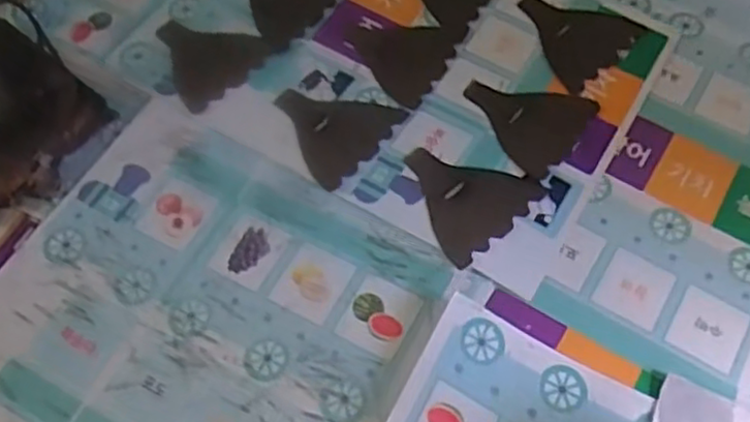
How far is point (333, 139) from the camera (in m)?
0.74
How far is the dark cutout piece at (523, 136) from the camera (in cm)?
74.5
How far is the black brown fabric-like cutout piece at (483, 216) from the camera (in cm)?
70.0
